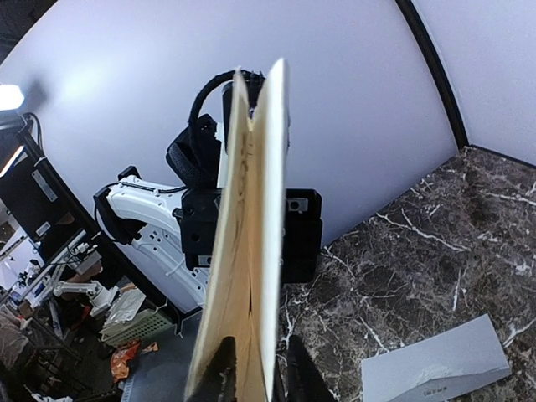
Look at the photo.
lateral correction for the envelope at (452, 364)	right
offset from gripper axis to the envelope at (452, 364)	11 inches right, 10 inches down
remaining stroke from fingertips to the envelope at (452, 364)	4 inches
